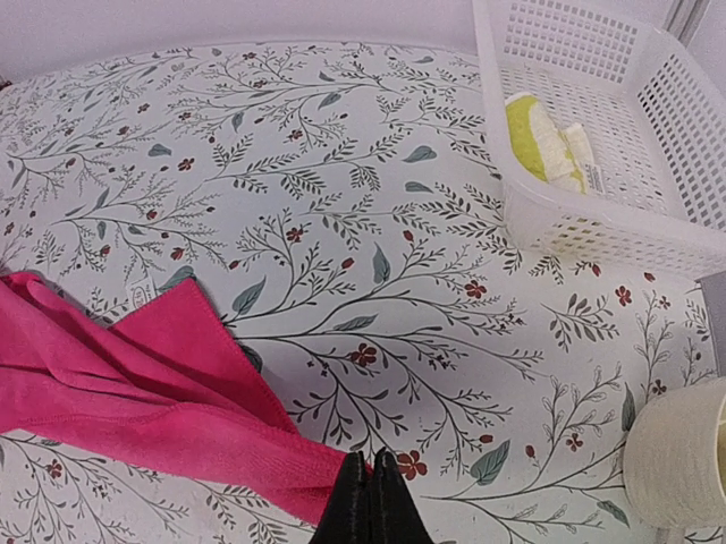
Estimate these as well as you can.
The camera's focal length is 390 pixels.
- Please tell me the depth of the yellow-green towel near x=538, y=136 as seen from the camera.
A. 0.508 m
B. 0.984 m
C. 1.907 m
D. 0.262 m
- D
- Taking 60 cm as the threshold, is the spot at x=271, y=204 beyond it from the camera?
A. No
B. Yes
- A
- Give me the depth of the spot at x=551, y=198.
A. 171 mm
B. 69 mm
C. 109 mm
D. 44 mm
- A
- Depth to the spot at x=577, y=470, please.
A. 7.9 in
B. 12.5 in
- A
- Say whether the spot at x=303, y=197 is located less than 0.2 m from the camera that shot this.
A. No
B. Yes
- A
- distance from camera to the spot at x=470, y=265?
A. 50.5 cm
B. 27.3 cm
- B
